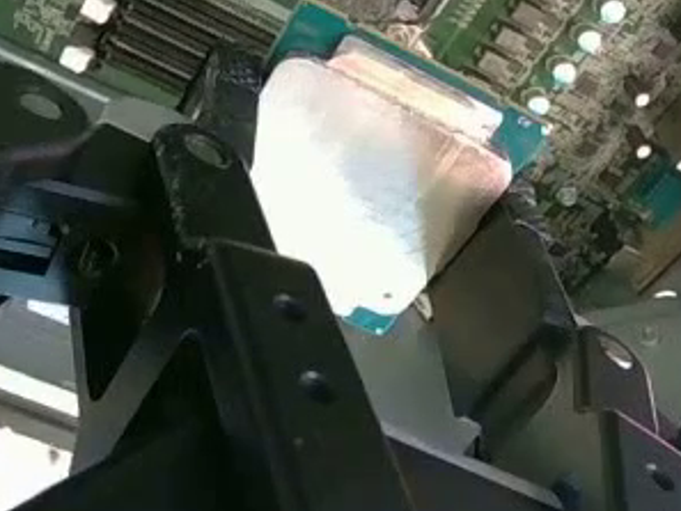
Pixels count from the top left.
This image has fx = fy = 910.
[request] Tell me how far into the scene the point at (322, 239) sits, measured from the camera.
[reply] Approximately 15.0 centimetres.
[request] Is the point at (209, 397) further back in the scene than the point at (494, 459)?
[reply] No.
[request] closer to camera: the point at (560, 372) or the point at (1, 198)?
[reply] The point at (1, 198).
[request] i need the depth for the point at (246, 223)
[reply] Approximately 10.0 centimetres.
